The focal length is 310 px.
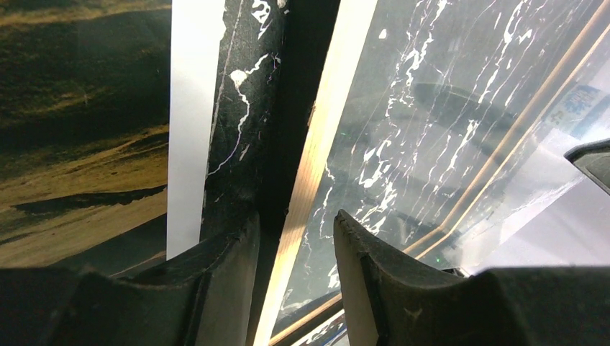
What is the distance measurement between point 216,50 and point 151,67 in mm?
19

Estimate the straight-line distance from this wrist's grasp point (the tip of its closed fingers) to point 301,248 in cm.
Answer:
6.5

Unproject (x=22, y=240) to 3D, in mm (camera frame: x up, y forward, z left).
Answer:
(-17, 83, 75)

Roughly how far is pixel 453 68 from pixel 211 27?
0.155 m

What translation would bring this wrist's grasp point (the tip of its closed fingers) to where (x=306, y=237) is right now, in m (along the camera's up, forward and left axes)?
(-0.022, 0.052, -0.007)

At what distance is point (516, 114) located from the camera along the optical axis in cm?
34.1

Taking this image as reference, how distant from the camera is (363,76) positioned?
13.6 centimetres

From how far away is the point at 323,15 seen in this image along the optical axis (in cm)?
9.6

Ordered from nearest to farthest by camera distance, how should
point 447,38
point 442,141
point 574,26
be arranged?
point 447,38 < point 442,141 < point 574,26

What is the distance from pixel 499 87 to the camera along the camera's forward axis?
0.253 metres

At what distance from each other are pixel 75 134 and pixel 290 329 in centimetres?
26.4

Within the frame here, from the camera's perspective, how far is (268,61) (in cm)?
10.2

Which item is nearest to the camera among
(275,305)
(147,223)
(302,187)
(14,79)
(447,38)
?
(14,79)

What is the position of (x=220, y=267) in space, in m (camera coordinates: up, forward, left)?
(-0.023, 0.079, 0.020)

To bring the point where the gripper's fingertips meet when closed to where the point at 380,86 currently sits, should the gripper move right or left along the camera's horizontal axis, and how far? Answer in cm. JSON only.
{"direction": "right", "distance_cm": 4.1}

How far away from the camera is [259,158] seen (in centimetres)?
12.8

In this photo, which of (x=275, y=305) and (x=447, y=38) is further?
(x=275, y=305)

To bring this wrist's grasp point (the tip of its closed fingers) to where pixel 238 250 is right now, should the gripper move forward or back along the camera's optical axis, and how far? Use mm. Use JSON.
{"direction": "back", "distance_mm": 50}

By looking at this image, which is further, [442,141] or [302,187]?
[442,141]

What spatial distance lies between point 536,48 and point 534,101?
12.0 cm

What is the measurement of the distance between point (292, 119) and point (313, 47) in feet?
0.089

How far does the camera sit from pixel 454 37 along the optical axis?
162mm

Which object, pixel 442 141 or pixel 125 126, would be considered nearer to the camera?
pixel 125 126

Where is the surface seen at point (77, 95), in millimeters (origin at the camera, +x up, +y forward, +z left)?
(18, 71, 51)

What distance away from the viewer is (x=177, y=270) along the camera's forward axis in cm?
7.4

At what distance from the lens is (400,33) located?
0.437 feet

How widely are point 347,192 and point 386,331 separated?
13.9cm
